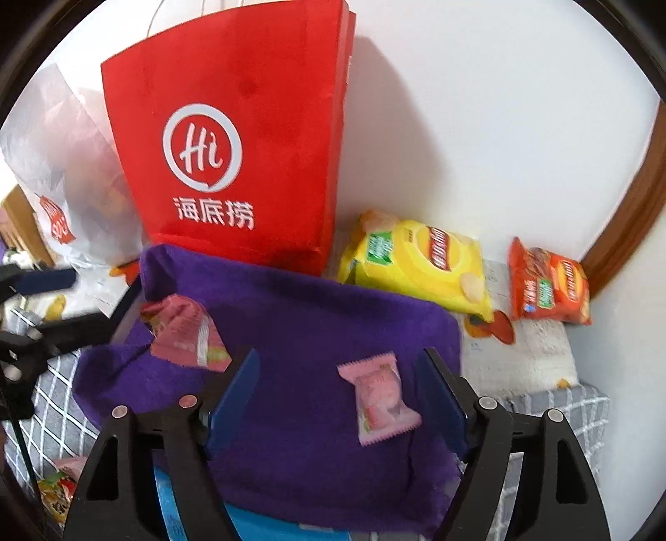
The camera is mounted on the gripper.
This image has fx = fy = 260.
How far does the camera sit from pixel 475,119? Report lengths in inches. 8.3
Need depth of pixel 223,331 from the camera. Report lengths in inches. 9.2
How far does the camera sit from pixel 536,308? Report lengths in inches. 10.7
